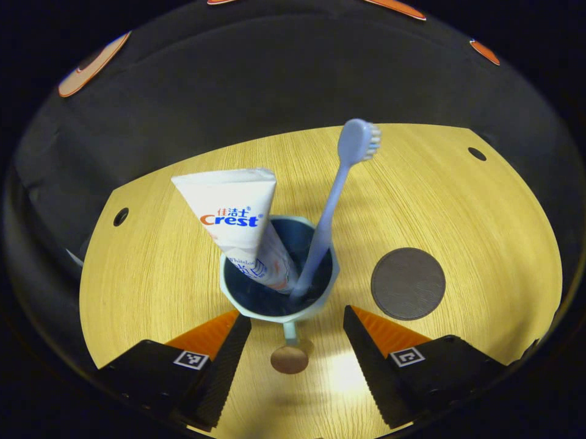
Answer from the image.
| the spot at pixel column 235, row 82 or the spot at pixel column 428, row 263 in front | spot at pixel column 428, row 263 |
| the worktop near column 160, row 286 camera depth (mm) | 240 |
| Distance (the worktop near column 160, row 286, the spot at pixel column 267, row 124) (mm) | 417 |
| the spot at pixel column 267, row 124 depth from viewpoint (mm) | 382 |
